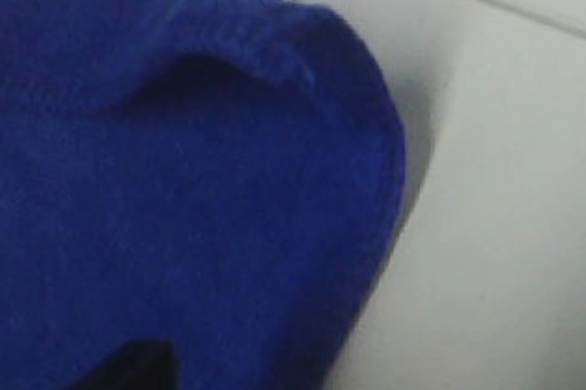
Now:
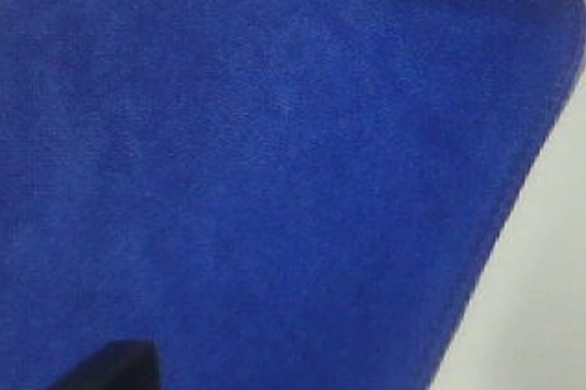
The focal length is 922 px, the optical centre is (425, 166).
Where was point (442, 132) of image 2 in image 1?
[179, 329]
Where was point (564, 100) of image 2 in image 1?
[374, 272]
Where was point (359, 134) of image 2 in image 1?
[41, 338]
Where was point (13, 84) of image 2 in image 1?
out of view
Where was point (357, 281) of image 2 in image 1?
out of view
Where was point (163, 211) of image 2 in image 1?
out of view
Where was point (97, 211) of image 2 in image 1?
out of view
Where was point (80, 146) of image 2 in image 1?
out of view
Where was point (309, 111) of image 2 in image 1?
out of view
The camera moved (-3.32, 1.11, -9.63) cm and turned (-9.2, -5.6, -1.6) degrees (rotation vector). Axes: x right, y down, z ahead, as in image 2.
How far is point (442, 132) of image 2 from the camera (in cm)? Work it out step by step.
In image 1: (179, 329)
Lens distortion: small
Corrected for the turn = (179, 329) rotated by (9.2, 5.6, 1.6) degrees = (274, 172)
Shift in x = 274 - 442 = -168 px
Pixels from centre = 274 - 425 = -151 px
Depth = (focal length * move right - pixels from centre * move ahead) / shift = (922 * (-3.32) - (-151) * (-9.63)) / (-168) = (-3061.04 - 1454.13) / (-168) = -4515.17 / (-168) = 26.9 cm
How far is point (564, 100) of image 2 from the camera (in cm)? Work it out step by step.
In image 1: (374, 272)
Lens distortion: small
Corrected for the turn = (374, 272) rotated by (9.2, 5.6, 1.6) degrees = (464, 123)
Shift in x = 464 - 564 = -100 px
Pixels from centre = 464 - 425 = 39 px
Depth = (focal length * move right - pixels from centre * move ahead) / shift = (922 * (-3.32) - 39 * (-9.63)) / (-100) = (-3061.04 - (-375.57)) / (-100) = -2685.47 / (-100) = 26.9 cm
